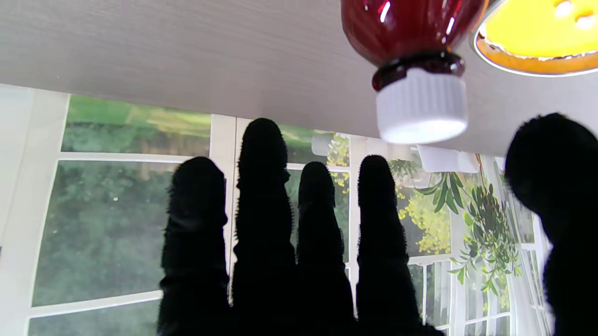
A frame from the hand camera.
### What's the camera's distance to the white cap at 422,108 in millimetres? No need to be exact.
80

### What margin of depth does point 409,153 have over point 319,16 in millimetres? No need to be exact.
411

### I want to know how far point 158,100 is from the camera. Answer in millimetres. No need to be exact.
390

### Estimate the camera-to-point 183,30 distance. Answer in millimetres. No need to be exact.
243

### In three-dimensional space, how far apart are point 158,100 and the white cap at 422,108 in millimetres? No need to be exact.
416

